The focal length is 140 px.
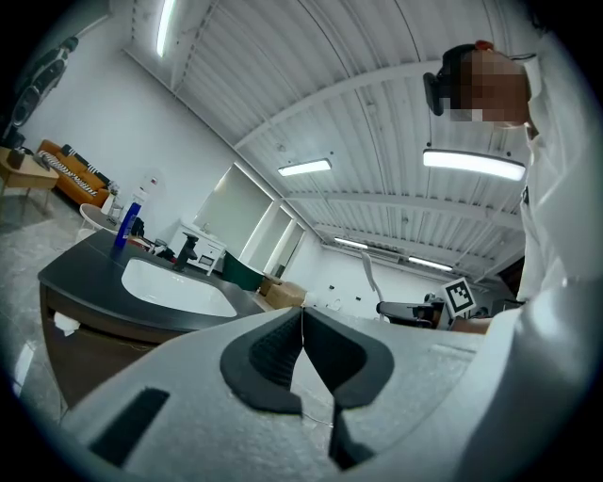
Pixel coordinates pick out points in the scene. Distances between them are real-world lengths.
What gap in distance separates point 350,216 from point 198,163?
3865 millimetres

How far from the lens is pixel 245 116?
197.4 centimetres

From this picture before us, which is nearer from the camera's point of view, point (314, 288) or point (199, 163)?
point (199, 163)

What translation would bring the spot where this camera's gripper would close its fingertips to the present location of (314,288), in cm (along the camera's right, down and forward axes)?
(51.2, 202.1, 544.0)

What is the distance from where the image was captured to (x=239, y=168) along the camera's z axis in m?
3.172

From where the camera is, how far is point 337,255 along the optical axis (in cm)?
565.5

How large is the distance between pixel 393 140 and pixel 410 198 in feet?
3.583

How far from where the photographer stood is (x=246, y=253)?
378.5cm

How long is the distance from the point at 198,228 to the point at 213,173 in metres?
1.265

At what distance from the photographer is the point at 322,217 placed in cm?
460.3

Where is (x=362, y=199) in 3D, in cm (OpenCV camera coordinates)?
(117.6, -74.1, 258.0)

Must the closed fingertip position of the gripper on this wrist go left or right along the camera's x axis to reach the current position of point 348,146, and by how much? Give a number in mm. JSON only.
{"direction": "right", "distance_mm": 682}

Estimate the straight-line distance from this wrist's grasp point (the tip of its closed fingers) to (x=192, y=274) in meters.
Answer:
0.764

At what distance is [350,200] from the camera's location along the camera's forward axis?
2738 mm

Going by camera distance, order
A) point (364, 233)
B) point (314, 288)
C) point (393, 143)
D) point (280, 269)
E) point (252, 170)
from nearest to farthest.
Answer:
point (393, 143) < point (252, 170) < point (364, 233) < point (280, 269) < point (314, 288)

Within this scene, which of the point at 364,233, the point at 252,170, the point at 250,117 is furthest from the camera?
the point at 364,233

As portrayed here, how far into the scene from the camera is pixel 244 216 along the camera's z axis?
3.590m

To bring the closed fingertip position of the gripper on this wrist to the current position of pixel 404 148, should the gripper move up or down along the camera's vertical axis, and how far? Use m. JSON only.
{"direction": "up", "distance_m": 1.191}

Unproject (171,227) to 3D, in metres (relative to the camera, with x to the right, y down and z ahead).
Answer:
(-2.642, -0.205, 2.319)

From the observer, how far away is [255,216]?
3850mm

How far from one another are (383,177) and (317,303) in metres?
4.841

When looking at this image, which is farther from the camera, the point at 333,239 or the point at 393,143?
the point at 333,239

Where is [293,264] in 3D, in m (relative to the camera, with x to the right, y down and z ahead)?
(-0.280, 0.955, 5.014)

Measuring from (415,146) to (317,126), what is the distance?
135.3 cm

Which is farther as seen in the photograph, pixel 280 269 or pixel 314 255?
pixel 314 255

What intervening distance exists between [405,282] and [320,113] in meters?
5.181

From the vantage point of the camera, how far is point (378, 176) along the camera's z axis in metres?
2.067
